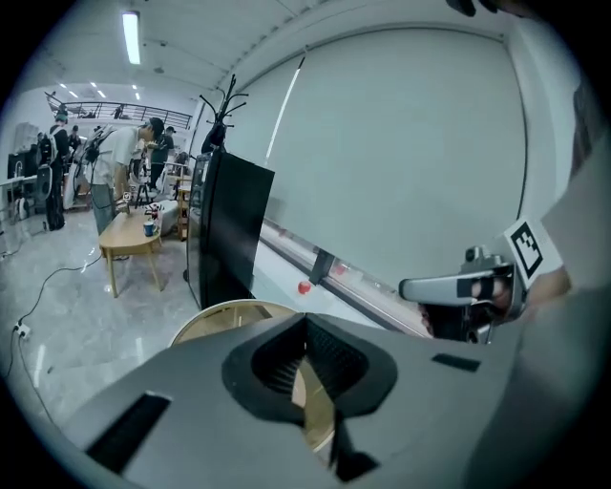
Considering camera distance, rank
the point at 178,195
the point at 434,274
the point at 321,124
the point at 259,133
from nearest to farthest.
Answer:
1. the point at 434,274
2. the point at 321,124
3. the point at 259,133
4. the point at 178,195

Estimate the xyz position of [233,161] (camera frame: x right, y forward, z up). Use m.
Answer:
(-0.365, 0.621, 0.416)

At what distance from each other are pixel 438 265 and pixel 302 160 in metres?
1.041

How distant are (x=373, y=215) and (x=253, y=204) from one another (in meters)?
0.689

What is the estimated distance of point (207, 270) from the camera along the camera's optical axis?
75.6cm

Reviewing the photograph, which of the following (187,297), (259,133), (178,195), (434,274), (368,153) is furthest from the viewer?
(178,195)

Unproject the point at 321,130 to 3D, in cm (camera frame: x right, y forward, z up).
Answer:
(10.4, 83.2, 78.2)

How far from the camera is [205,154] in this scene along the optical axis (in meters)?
0.606

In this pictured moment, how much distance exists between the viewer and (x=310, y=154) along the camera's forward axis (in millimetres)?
903

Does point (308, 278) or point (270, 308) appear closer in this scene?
point (270, 308)

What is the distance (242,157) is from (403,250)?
6.066 feet

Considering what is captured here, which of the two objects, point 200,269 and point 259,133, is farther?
point 259,133

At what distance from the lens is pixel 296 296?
846 mm

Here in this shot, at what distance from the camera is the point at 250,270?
104.9cm

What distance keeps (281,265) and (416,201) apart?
3.285 ft

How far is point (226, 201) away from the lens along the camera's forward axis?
27.10 inches

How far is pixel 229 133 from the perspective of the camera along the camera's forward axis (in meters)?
1.734

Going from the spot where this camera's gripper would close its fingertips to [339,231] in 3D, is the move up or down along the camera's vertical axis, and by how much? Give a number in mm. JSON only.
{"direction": "up", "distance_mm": 129}

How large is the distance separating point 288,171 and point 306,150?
0.697 ft

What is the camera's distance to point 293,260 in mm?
1208

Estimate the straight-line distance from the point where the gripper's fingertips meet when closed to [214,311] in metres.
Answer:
0.599

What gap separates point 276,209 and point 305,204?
299 millimetres

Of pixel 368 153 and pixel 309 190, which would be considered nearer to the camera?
pixel 368 153

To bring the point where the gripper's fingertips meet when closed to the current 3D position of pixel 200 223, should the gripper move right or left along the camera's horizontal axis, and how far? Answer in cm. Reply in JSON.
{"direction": "left", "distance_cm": 55.2}

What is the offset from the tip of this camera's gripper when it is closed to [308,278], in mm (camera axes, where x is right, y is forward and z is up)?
(13, 975, -208)

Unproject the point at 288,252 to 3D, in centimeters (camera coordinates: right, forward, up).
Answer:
(-15.7, 129.7, -7.5)

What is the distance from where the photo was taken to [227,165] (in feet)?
1.999
